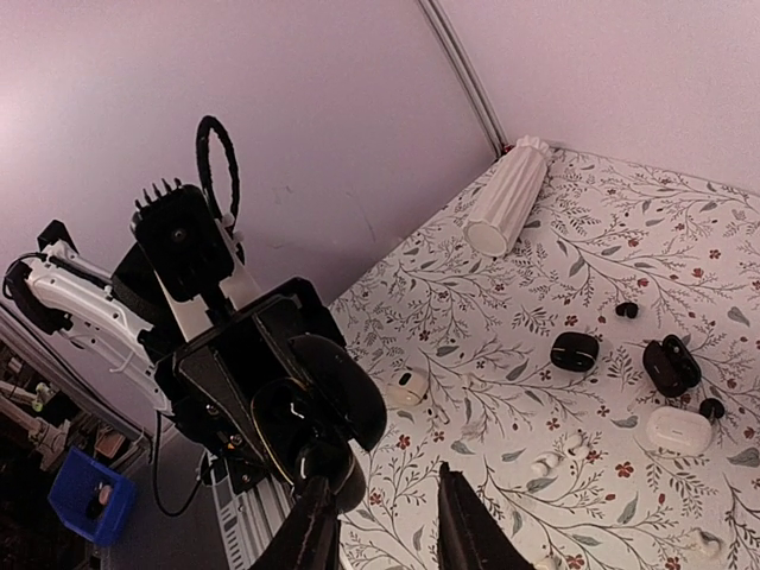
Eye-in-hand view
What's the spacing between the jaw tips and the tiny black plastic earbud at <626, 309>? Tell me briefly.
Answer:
Roughly 42.2 cm.
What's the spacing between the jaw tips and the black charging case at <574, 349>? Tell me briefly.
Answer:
Roughly 36.8 cm.
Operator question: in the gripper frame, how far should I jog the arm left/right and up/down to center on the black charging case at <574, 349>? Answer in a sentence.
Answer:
In gripper coordinates, pointing the fingers straight at the black charging case at <574, 349> calls for a shift of 20.7 cm to the right and 14.7 cm down.
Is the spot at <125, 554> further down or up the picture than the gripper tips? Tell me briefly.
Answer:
In the picture, the spot at <125, 554> appears further down.
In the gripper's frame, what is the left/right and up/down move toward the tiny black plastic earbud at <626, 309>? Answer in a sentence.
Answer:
The gripper should go 28.2 cm to the right and 11.4 cm down.
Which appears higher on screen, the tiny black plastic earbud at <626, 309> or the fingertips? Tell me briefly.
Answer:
The tiny black plastic earbud at <626, 309> is higher in the image.
